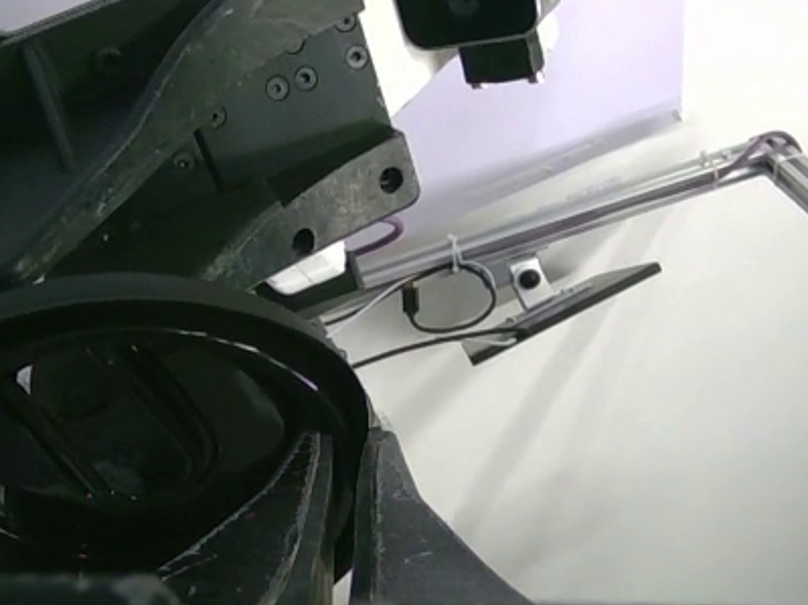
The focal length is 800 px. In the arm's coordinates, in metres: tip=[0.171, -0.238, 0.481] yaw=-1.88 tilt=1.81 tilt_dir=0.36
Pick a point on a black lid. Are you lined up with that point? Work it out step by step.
Black lid: at (84, 444)
Going straight down, the gripper lands at: (160, 512)
Offset right in the picture ~ -0.018 m
Offset up in the picture ~ -0.006 m, after correcting for the viewing angle (in raw pixels, the point is above the landing spot)
Picture right, in the arm's axes = (cos(yaw), sin(yaw)) = (cos(-1.88), sin(-1.88)) = (-0.304, -0.953)
Picture up, in the arm's axes = (-sin(yaw), cos(yaw)) = (0.953, -0.304)
Move = offset right * picture right + offset up * picture up = -0.018 * (-0.304, -0.953) + (-0.006) * (0.953, -0.304) = (0.000, 0.019) m
Target = tip + move = (0.171, -0.238) + (0.000, 0.019) = (0.171, -0.219) m
Length of the move = sqrt(0.000**2 + 0.019**2) = 0.019 m
Lined up (within 0.02 m)? 0.019 < 0.02, so yes
